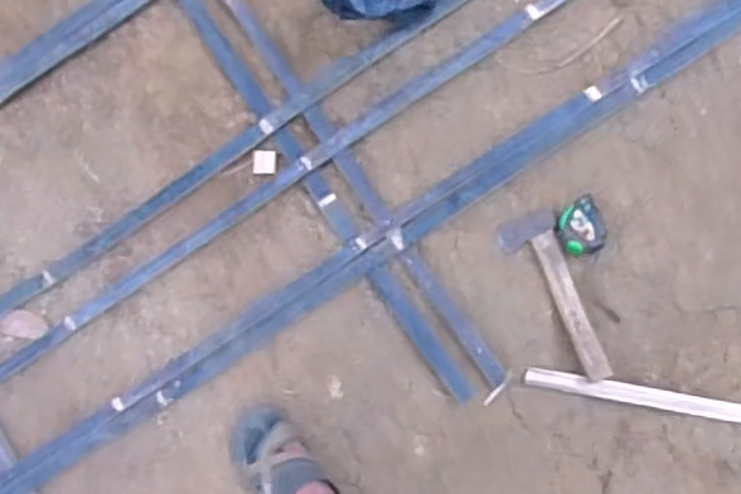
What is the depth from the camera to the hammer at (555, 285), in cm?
117.5
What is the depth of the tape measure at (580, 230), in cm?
118.8
